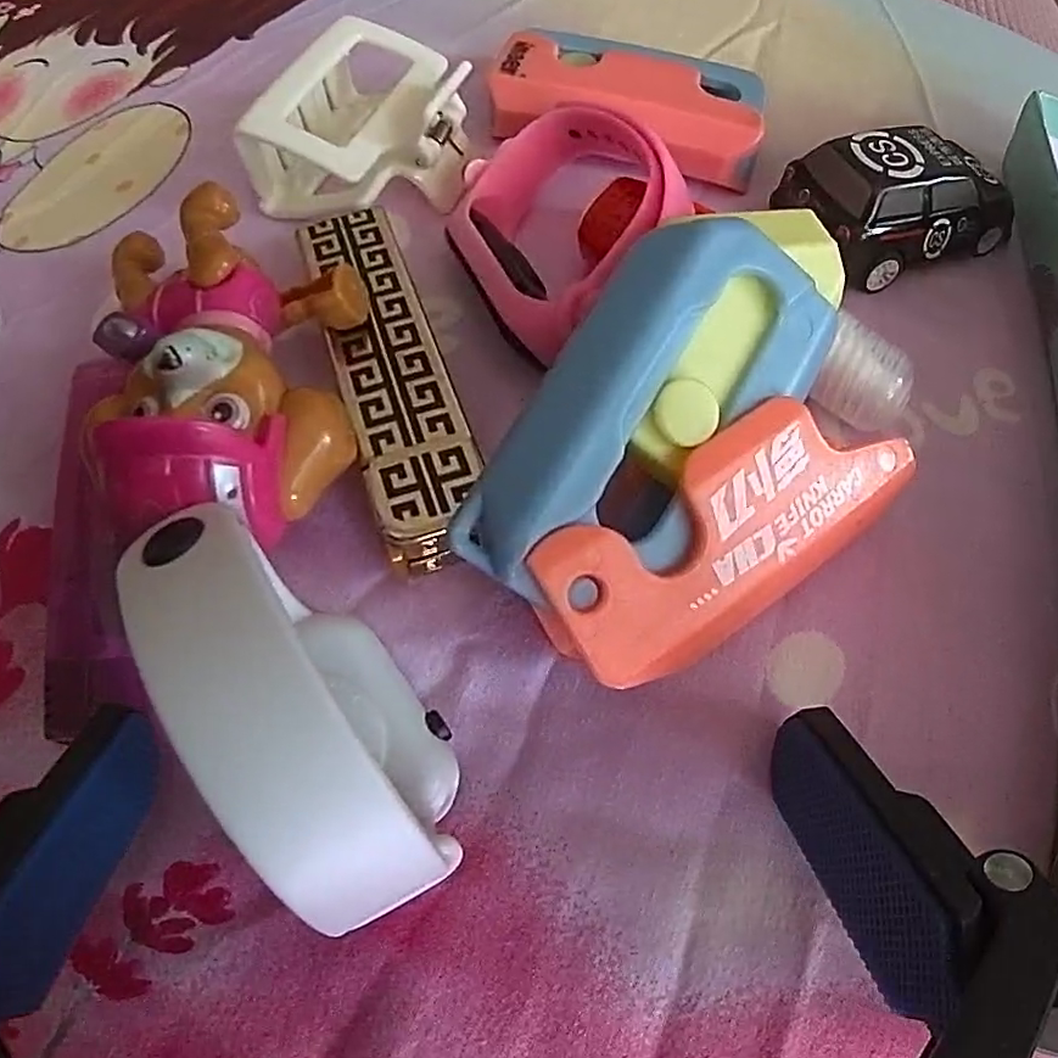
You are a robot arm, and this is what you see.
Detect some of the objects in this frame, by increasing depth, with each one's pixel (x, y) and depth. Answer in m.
- white plastic holder: [301, 733], 0.079 m
- pink dog toy figure: [203, 412], 0.112 m
- gold patterned lighter: [421, 458], 0.126 m
- black toy car: [891, 200], 0.133 m
- white plastic holder: [311, 146], 0.151 m
- pink toy watch: [503, 188], 0.160 m

